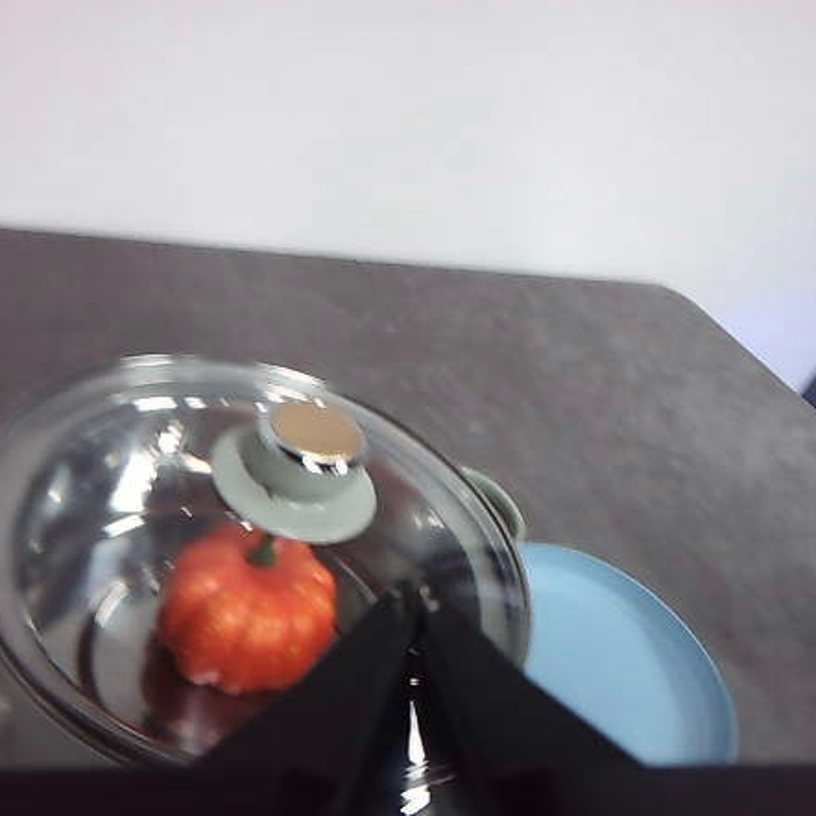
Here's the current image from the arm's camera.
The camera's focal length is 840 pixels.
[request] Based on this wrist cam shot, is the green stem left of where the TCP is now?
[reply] Yes.
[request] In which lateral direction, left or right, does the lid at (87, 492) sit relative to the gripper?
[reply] Left.
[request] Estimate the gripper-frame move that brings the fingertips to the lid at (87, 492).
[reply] 5.8 inches left, 3.3 inches down, 9.0 inches forward.
